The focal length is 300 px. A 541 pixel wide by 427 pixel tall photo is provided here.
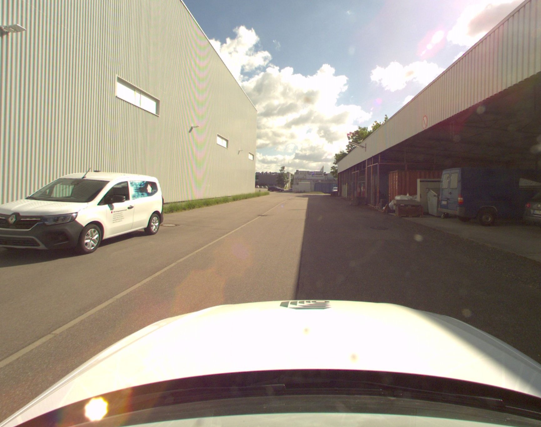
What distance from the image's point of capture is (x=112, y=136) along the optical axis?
49.6 feet

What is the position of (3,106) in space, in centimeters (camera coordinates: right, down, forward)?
(-819, -330, 1000)

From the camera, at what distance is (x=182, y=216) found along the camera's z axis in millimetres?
14907

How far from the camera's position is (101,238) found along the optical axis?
7.40 meters

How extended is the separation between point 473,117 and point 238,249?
48.8ft

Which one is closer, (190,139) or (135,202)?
(135,202)

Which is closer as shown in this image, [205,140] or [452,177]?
[452,177]

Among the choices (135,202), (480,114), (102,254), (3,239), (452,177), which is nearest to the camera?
(3,239)

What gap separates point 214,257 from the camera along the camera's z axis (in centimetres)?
689

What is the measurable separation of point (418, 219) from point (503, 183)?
12.2 feet

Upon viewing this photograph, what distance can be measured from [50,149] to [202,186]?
15.9 metres

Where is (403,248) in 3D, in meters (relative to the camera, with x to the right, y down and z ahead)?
(3.31, 0.85, 7.33)

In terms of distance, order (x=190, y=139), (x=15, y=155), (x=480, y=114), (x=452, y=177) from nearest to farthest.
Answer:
1. (x=15, y=155)
2. (x=452, y=177)
3. (x=480, y=114)
4. (x=190, y=139)

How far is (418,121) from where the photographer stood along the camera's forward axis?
12.4 meters

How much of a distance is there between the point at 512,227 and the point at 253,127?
142 ft

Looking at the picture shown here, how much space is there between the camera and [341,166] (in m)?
44.5

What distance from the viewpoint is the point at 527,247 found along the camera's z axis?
22.5ft

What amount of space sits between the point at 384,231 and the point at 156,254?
6.97 meters

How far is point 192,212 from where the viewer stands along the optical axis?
17.3 m

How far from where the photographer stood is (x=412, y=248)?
23.8 ft

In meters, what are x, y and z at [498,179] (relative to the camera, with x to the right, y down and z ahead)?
(8.84, -1.29, 10.83)

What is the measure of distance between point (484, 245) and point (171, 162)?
19.1 m
